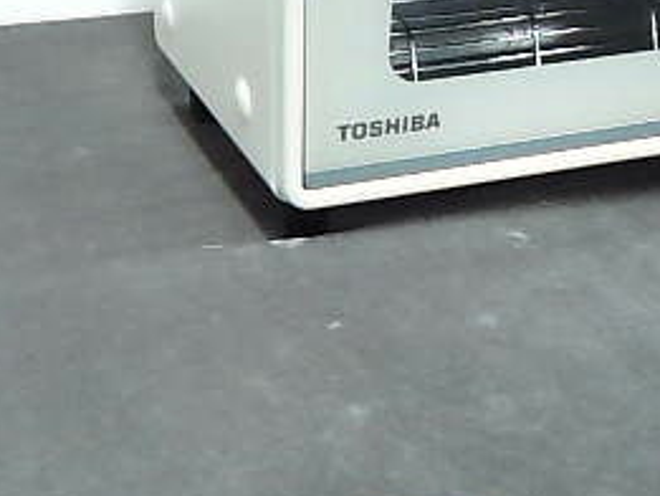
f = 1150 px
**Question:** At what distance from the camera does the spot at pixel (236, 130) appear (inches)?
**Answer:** 19.0in

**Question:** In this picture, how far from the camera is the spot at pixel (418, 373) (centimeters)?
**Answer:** 38.3cm

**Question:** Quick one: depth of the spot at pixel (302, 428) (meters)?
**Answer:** 0.354m

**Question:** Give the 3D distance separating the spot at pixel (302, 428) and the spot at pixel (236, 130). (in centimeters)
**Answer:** 17.0cm

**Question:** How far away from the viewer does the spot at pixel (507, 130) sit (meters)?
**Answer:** 0.463m

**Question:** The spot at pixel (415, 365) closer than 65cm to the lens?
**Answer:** yes

